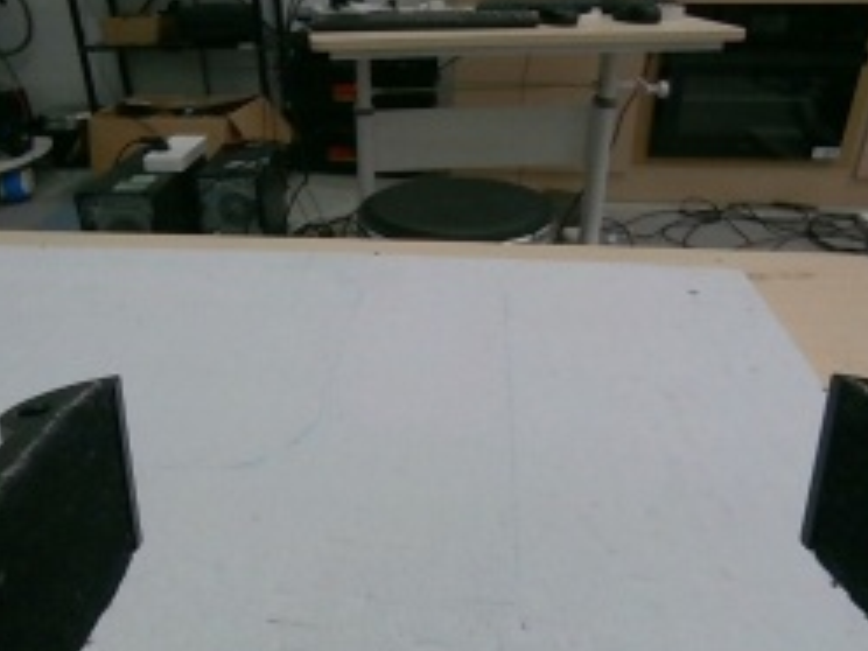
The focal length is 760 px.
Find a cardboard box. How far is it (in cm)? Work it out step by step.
Location: (225, 120)
Endpoints: (92, 137), (279, 112)
Apparent size = sqrt((279 - 92)^2 + (137 - 112)^2) = 189 px
Actual size ≈ 64.7 cm
Distance from the camera = focal length * actual size / apparent size = 760 * 64.7 / 189 = 260.2 cm
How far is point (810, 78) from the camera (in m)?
2.41
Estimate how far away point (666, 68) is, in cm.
246.5
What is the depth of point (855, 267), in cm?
46.1
